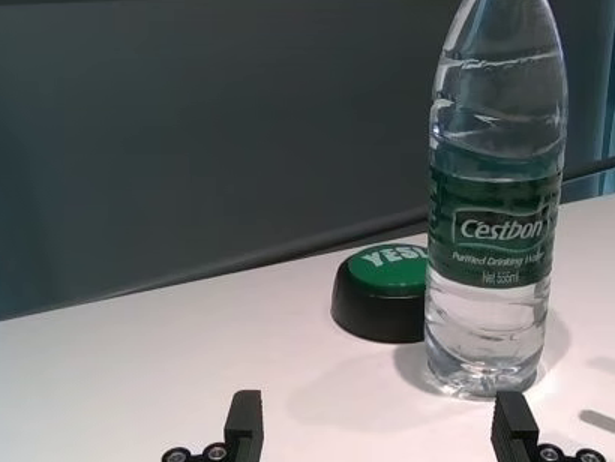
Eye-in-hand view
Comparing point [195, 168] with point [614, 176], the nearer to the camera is point [195, 168].
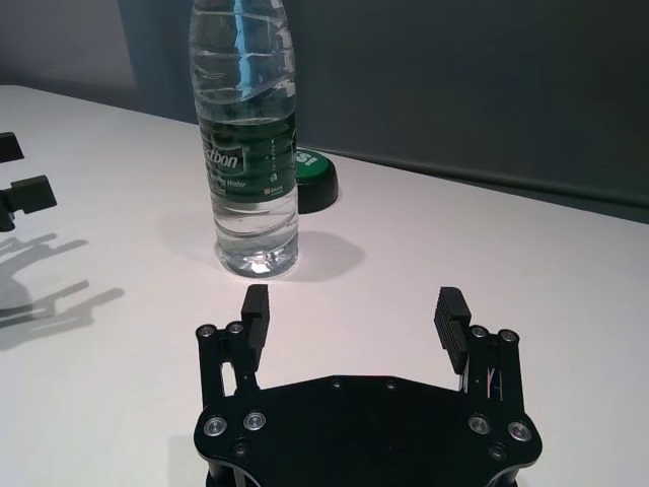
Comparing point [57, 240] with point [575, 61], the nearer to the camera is point [57, 240].
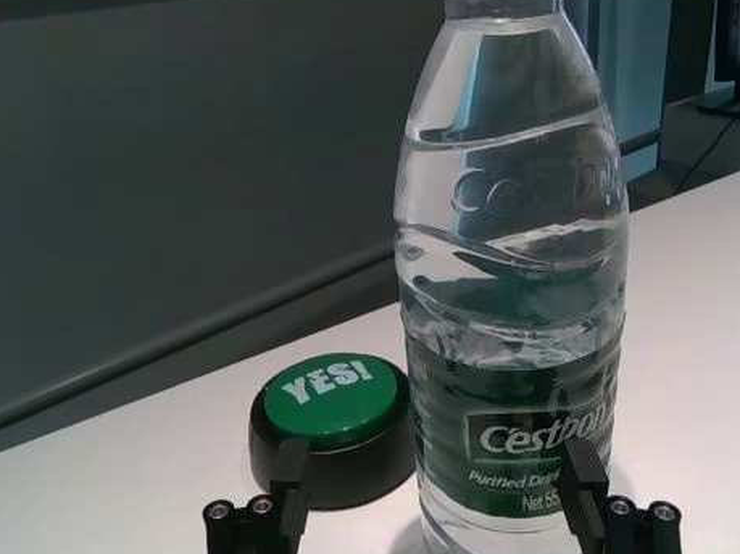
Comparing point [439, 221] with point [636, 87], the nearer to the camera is point [439, 221].
